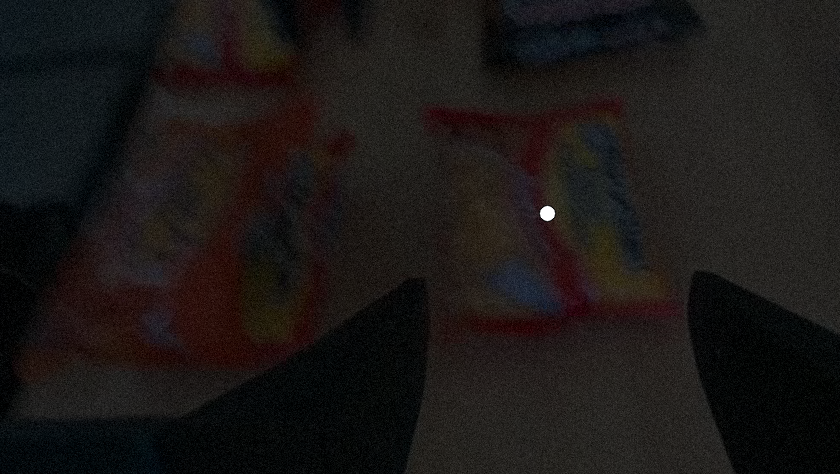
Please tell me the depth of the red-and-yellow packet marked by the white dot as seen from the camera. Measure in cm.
28.2

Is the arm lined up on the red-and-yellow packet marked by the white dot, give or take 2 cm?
no

